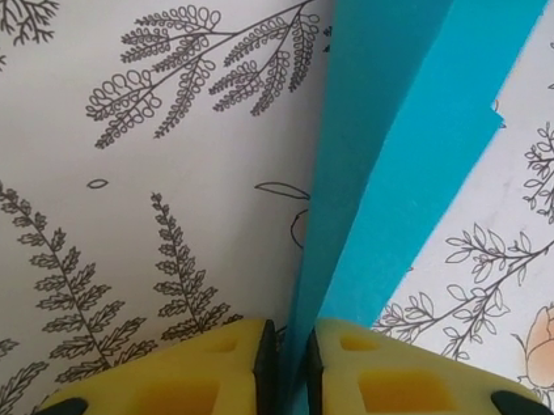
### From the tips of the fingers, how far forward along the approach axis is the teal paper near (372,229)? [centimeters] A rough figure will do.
2

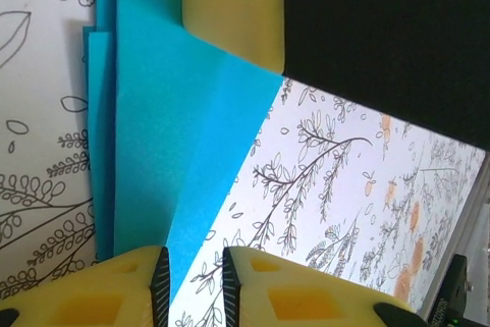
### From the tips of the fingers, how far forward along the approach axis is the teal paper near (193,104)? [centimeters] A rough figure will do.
3

